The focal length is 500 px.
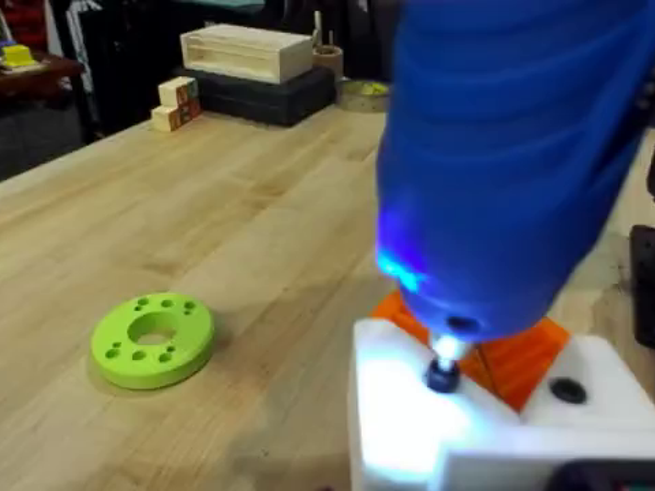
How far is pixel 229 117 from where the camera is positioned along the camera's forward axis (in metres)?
0.818

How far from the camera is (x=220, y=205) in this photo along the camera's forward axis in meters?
0.574

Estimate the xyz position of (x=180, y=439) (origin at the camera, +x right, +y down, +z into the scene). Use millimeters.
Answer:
(-94, 125, 318)

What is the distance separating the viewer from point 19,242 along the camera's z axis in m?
0.502

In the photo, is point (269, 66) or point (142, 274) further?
point (269, 66)

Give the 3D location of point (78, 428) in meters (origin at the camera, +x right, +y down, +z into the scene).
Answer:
(-0.162, 0.119, 0.323)

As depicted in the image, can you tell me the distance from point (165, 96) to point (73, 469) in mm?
599

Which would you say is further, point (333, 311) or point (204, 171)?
point (204, 171)

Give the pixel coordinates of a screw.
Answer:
(445, 375)

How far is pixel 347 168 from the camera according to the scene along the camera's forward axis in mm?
669

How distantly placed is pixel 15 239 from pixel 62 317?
0.151 meters

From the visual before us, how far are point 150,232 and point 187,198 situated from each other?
80 millimetres

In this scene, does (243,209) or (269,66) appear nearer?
(243,209)

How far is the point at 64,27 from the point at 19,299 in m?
2.498

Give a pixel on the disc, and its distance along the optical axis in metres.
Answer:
(153, 338), 0.386 metres

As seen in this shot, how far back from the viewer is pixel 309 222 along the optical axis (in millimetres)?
547

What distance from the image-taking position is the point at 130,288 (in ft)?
1.456

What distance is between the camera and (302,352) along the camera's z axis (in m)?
0.385

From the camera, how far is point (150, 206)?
57.0cm
